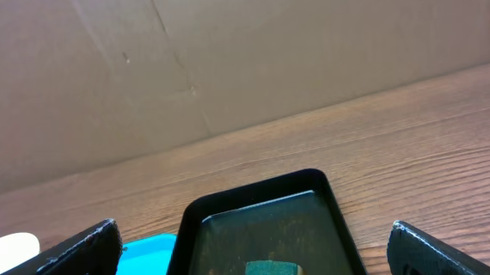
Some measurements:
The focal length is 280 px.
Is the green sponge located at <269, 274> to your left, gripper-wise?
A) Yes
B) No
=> B
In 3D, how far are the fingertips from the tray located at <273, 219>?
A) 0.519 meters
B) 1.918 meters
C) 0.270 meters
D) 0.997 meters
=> C
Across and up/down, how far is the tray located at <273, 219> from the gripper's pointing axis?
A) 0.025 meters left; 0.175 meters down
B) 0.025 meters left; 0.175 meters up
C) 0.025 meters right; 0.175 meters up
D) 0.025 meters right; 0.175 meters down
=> D
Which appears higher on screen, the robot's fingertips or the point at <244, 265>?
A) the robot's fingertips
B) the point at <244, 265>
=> A
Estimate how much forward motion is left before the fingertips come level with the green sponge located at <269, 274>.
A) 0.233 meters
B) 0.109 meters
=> B
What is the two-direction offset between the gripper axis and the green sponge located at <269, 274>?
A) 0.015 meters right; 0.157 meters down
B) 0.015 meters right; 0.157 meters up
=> A
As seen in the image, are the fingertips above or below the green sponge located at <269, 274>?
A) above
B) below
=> A
